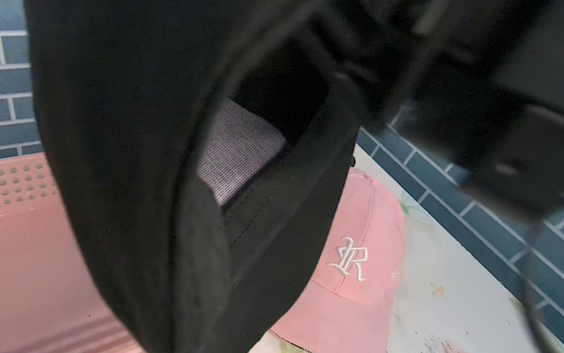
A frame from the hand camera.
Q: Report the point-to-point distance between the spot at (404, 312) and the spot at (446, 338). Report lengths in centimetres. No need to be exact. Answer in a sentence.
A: In the real scene, the spot at (404, 312) and the spot at (446, 338) are separated by 5 cm, point to point.
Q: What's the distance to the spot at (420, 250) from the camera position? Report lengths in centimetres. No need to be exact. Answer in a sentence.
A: The picture puts the spot at (420, 250) at a depth of 64 cm.
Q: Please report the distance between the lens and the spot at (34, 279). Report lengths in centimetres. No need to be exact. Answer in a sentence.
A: From where the picture was taken, the spot at (34, 279) is about 35 cm away.
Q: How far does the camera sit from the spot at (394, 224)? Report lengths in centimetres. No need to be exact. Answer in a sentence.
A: Seen from the camera, the spot at (394, 224) lies at a depth of 49 cm.
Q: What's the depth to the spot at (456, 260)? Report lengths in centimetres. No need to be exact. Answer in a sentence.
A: The distance from the camera to the spot at (456, 260) is 65 cm.
